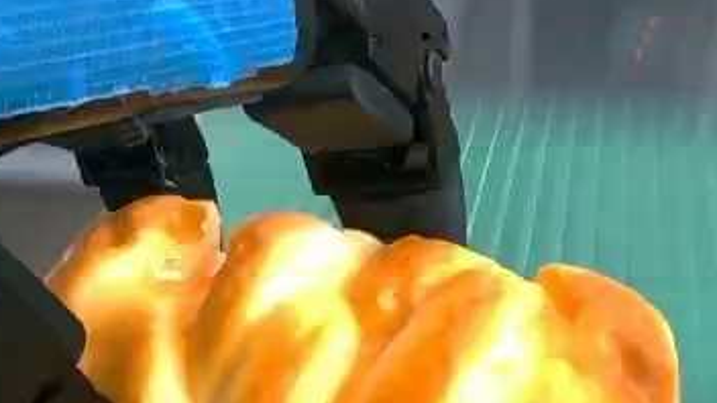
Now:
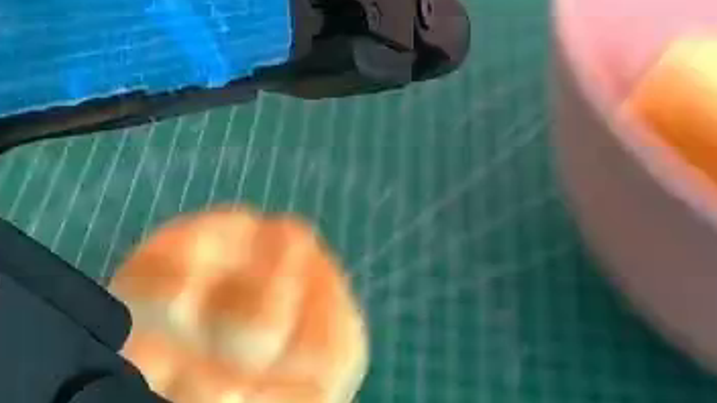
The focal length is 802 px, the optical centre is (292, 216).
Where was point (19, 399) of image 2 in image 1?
on the gripper
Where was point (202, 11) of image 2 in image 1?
moved
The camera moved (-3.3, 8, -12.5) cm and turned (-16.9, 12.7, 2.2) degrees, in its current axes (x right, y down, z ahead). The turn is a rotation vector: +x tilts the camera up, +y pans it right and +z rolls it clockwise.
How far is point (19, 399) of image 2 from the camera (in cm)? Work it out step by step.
Same point in image 1: it moves with the camera, so can't triangulate
Estimated depth ≈ 8.5 cm
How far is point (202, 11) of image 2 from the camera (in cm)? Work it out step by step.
Same point in image 1: it moved, so can't triangulate
Estimated depth ≈ 7.8 cm
